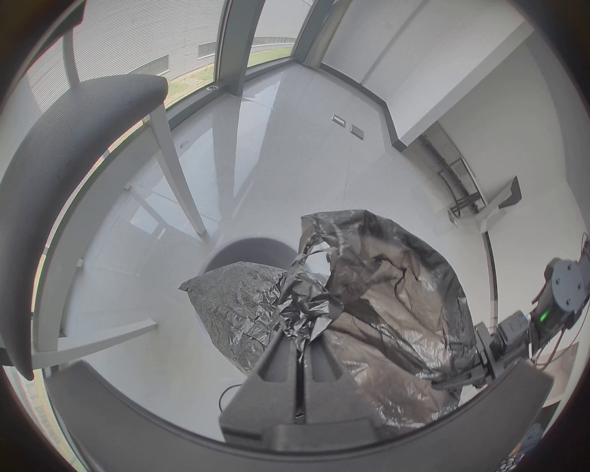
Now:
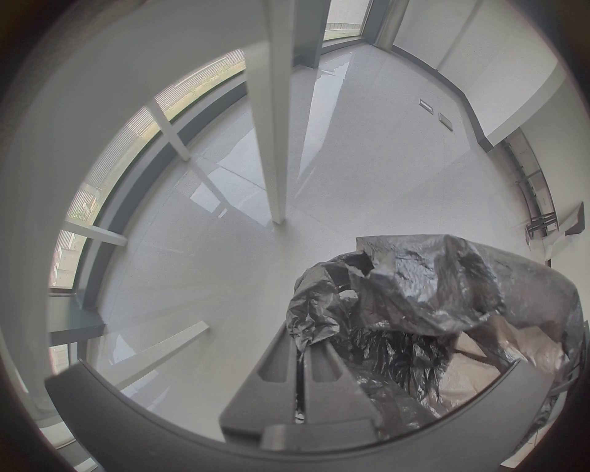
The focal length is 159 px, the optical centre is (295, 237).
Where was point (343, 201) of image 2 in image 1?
[251, 211]
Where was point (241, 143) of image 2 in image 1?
hidden
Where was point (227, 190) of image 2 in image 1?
[160, 213]
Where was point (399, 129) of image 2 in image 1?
[306, 146]
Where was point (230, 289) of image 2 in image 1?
[169, 290]
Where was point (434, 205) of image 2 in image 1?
[334, 204]
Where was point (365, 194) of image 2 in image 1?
[270, 204]
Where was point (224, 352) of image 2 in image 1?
[172, 344]
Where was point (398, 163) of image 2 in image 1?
[300, 175]
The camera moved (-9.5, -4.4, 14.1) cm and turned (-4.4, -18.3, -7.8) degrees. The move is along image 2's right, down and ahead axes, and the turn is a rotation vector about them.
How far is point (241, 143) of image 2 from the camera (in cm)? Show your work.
Same point in image 1: hidden, so can't triangulate
Estimated depth: about 45.4 cm
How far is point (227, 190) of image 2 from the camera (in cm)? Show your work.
Same point in image 1: (160, 213)
Lens distortion: too large to triangulate
Estimated depth: about 41.3 cm
